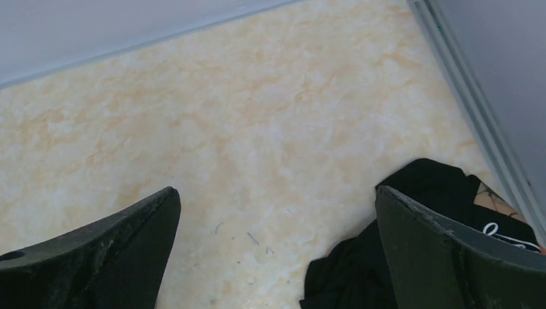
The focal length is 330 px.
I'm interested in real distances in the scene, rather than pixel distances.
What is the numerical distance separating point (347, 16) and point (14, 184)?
2.029 ft

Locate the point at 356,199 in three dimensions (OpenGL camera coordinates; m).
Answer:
(0.126, -0.068, -0.490)

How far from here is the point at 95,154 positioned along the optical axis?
21.21 inches

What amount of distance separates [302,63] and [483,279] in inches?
20.35

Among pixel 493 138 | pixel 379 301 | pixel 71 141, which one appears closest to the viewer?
pixel 379 301

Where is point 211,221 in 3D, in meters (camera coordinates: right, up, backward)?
(-0.092, -0.099, -0.499)

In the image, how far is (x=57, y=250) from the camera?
0.08 meters

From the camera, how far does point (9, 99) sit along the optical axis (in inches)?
22.68

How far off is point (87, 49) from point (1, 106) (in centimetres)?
17.5

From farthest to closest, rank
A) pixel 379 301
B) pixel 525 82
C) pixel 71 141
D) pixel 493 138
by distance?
pixel 71 141 → pixel 493 138 → pixel 525 82 → pixel 379 301

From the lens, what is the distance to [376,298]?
1.342 feet

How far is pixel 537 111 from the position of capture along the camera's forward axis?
1.458ft

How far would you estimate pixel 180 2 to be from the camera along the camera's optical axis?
530 millimetres

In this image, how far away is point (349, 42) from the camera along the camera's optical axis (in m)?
0.56

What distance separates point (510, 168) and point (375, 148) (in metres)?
0.21

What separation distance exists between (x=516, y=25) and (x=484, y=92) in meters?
0.12

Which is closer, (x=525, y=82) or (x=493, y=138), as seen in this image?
(x=525, y=82)

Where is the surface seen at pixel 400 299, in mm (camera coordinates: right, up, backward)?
(46, -53, -118)

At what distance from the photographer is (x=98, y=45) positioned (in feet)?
1.87

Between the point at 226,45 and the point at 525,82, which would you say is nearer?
the point at 525,82

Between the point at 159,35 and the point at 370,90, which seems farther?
the point at 159,35

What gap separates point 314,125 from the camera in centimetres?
52.4

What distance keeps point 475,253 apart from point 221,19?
0.59m
